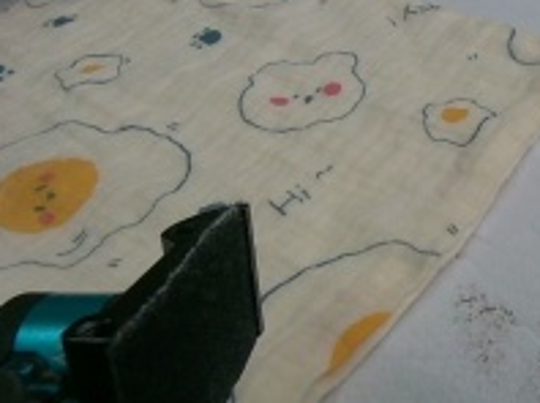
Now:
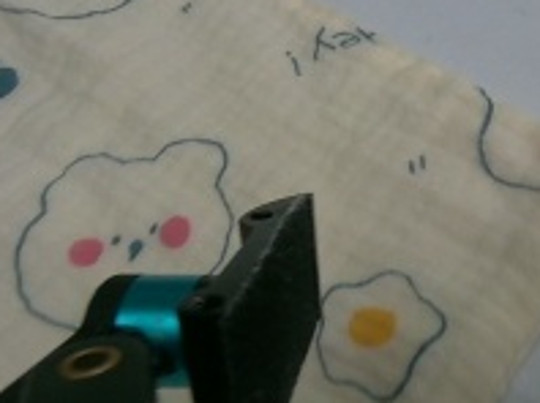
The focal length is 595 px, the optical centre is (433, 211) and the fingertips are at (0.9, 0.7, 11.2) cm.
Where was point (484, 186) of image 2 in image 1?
[513, 64]
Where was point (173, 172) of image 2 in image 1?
[326, 66]
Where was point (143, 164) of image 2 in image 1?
[307, 64]
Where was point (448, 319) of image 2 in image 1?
[497, 113]
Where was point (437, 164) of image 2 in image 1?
[484, 56]
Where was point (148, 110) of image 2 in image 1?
[306, 41]
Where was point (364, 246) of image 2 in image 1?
[445, 89]
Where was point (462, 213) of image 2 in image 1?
[501, 75]
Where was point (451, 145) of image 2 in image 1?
[491, 48]
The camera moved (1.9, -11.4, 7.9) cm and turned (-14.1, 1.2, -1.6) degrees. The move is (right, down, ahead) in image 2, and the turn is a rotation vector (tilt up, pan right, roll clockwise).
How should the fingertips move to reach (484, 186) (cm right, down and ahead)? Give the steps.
In image 1: (513, 64)
Lens distortion: small
Corrected for the turn = (513, 64) rotated by (14.1, -1.2, 1.6) degrees = (514, -102)
Shift in y = -102 − 186 = -288 px
Pixels from centre = -102 − 211 = -313 px
Depth = (focal length × move down − pixels from centre × move ahead) / shift = (595 × (-11.4) − (-313) × 7.9) / (-288) = (-6783 − (-2472.7)) / (-288) = -4310.3 / (-288) = 15.0 cm
Right of the camera = (x − centre x) × depth / focal length = (484 − 433) × 15.0 / 595 = 1.3 cm
Down from the camera = (y − centre y) × depth / focal length = (186 − 211) × 15.0 / 595 = -0.6 cm
From the fingertips = (right, down, depth) − fingertips = (1.3, -0.6, 15.0) − (0.9, 0.7, 11.2) = (0.4, -1.3, 3.8) cm
Between the fingers? no
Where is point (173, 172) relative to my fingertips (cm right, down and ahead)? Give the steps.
In image 1: (326, 66)
Lens distortion: small
Corrected for the turn = (326, 66) rotated by (14.1, -1.2, 1.6) degrees = (308, -107)
Shift in y = -107 − 172 = -279 px
Pixels from centre = -107 − 211 = -318 px
Depth = (focal length × move down − pixels from centre × move ahead) / shift = (595 × (-11.4) − (-318) × 7.9) / (-279) = (-6783 − (-2512.2)) / (-279) = -4270.8 / (-279) = 15.3 cm
Right of the camera = (x − centre x) × depth / focal length = (173 − 433) × 15.3 / 595 = -6.7 cm
Down from the camera = (y − centre y) × depth / focal length = (172 − 211) × 15.3 / 595 = -1.0 cm
From the fingertips = (right, down, depth) − fingertips = (-6.7, -1.0, 15.3) − (0.9, 0.7, 11.2) = (-7.6, -1.7, 4.1) cm
Between the fingers? no
